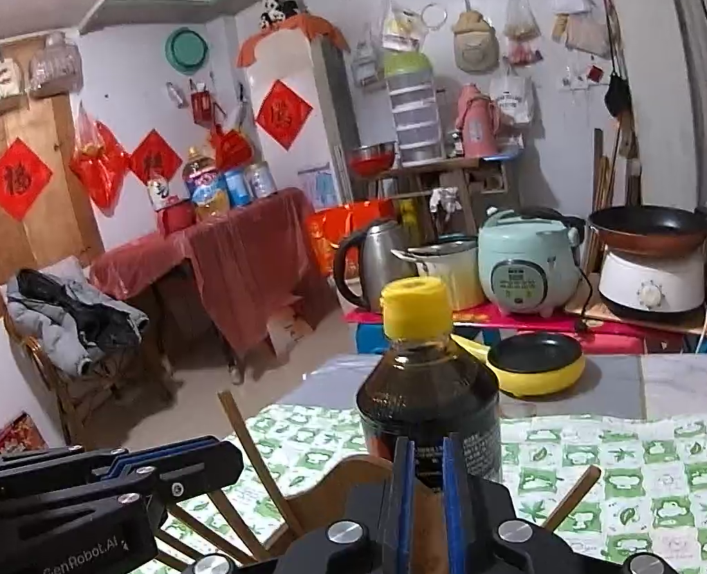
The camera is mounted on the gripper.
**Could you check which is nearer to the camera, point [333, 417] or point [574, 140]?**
point [333, 417]

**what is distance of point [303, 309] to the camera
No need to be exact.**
230 cm

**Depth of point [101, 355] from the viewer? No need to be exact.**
155 cm

